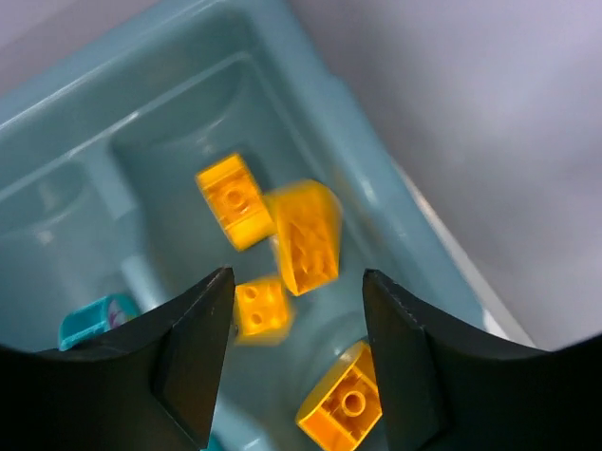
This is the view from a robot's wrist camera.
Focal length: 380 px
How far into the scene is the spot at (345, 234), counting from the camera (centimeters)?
22.8 centimeters
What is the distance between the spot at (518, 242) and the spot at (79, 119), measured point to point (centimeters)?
28.0 centimeters
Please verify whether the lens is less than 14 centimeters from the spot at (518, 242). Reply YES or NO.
NO
